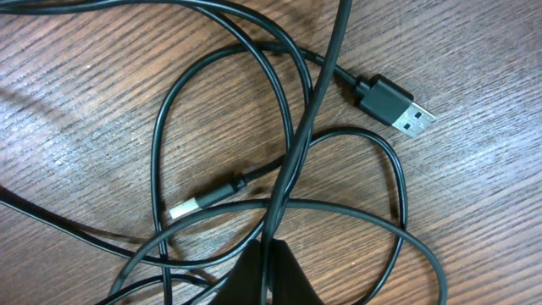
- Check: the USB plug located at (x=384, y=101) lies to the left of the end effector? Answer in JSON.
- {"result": false}
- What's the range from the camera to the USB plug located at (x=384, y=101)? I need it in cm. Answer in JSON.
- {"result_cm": 11}
